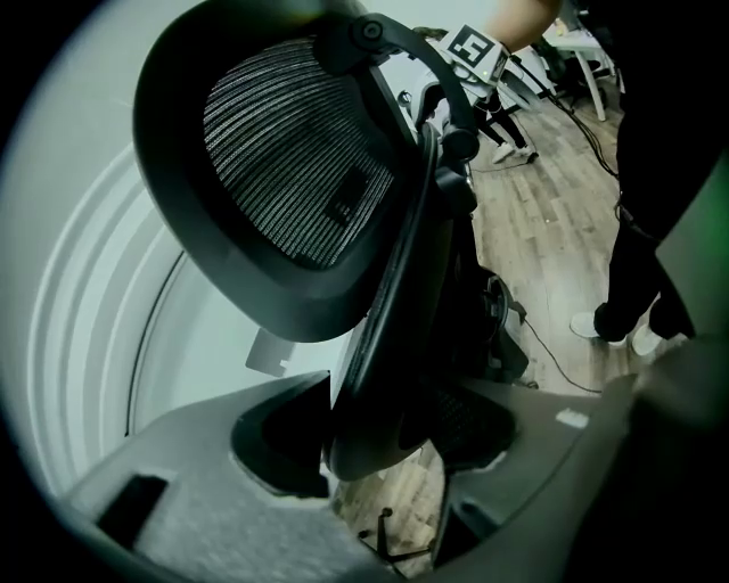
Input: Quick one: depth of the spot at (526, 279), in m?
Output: It's about 0.768 meters away.
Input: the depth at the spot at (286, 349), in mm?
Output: About 950 millimeters from the camera.
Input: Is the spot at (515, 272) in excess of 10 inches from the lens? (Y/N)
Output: Y.
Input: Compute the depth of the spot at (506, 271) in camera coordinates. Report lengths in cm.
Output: It's about 89.6 centimeters away.
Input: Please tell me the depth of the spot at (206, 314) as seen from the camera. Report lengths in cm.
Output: Approximately 92.9 centimeters.
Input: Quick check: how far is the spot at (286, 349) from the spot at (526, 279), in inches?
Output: That's roughly 57.5 inches.
